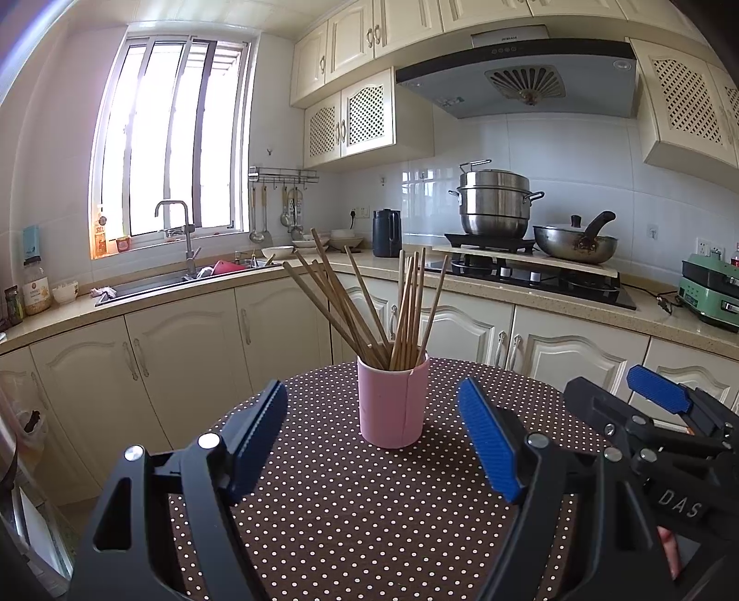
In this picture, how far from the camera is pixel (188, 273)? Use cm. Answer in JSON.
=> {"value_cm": 118.0}
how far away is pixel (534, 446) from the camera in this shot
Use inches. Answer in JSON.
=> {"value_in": 2.6}
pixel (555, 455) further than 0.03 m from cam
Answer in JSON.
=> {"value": true}
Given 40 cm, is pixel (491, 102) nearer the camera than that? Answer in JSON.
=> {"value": false}
